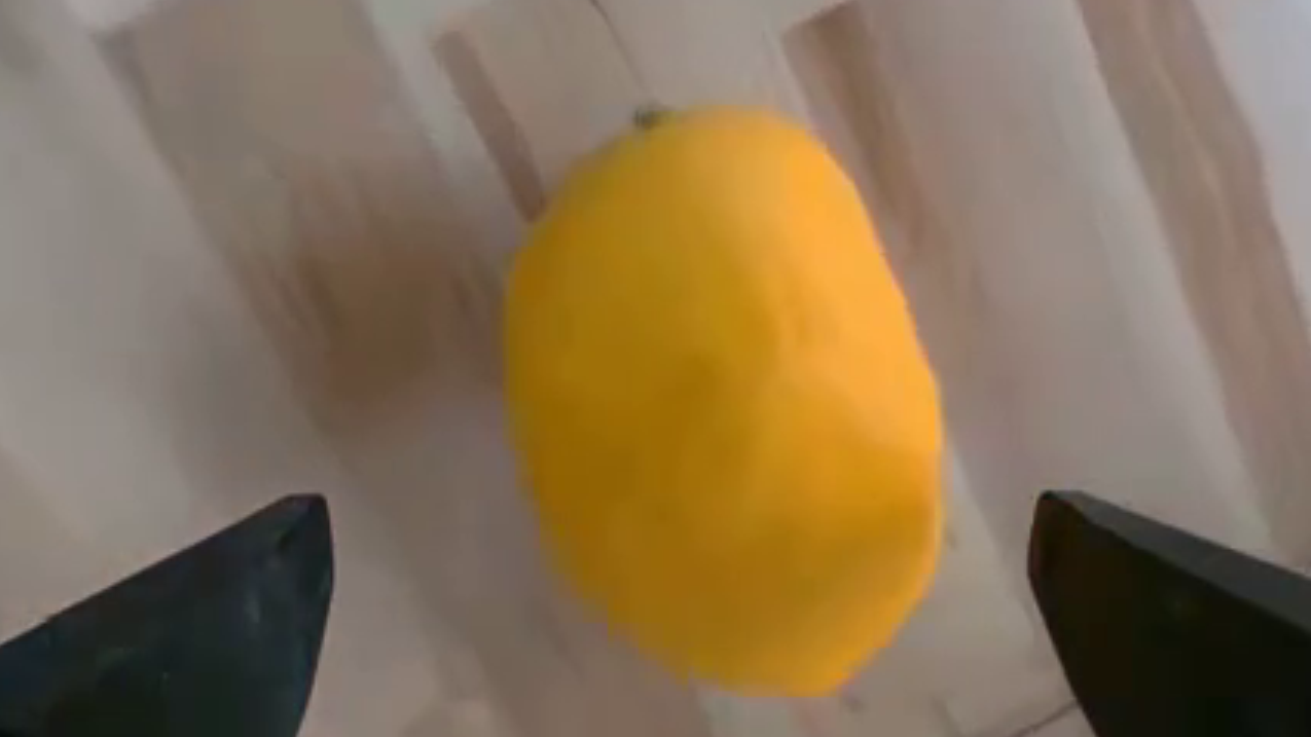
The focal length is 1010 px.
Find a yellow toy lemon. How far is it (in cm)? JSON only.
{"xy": [763, 374], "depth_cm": 11.8}
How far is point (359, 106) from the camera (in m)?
0.151
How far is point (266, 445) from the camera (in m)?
0.161
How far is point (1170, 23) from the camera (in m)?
0.155
